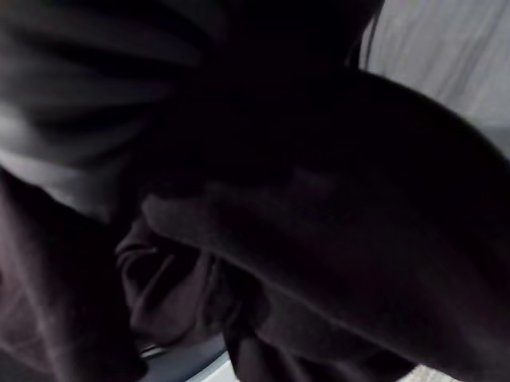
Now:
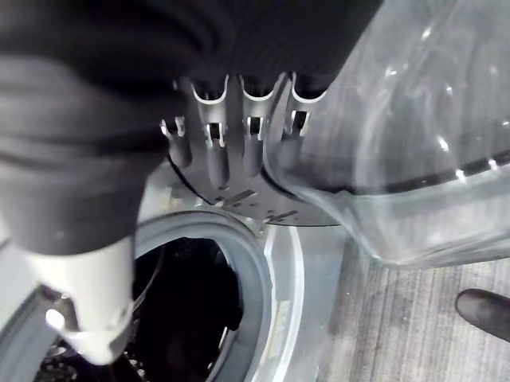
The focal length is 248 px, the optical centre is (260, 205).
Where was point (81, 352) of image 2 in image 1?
out of view
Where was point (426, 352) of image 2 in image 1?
moved
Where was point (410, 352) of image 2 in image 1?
moved
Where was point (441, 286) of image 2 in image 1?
moved
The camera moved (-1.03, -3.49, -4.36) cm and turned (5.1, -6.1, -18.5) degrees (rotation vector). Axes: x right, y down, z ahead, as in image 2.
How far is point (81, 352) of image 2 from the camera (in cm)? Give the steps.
In image 1: out of view, so can't triangulate
Estimated depth ≈ 51.7 cm
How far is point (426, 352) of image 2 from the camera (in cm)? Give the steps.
In image 1: it moved, so can't triangulate
Estimated depth ≈ 8.8 cm
